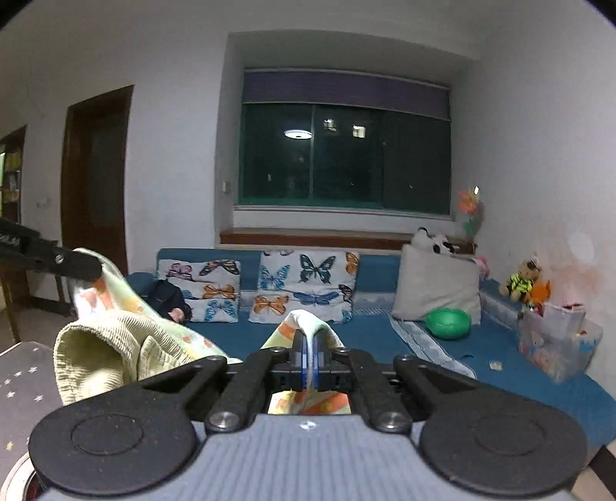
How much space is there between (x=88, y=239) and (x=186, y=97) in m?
1.547

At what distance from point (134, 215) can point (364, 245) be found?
5.791 feet

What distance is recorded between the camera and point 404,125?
2.388 m

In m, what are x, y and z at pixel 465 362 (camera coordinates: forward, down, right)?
(1.130, 0.440, 0.732)

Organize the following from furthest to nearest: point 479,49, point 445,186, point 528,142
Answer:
1. point 445,186
2. point 479,49
3. point 528,142

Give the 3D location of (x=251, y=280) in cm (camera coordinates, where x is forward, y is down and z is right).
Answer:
(180.3, 8.4, -35.2)

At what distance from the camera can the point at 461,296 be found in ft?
5.290

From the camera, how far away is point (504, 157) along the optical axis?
160.7 cm

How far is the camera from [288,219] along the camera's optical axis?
8.016 feet

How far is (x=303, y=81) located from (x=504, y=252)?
2261 mm

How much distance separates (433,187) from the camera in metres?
2.500

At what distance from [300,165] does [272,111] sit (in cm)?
60.1

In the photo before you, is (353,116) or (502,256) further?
(353,116)

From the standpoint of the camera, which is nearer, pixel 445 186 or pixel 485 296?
pixel 485 296

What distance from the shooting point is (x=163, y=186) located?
1859 mm

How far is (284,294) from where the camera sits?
172.0 cm

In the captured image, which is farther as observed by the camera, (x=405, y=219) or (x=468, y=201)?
(x=405, y=219)

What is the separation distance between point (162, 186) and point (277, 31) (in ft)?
4.835

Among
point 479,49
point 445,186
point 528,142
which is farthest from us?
point 445,186

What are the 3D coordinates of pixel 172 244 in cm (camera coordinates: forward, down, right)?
(195.1, -16.4, -99.3)

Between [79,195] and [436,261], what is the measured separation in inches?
121.08

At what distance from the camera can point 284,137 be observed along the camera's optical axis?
8.045 ft

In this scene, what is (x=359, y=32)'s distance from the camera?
5.240 feet
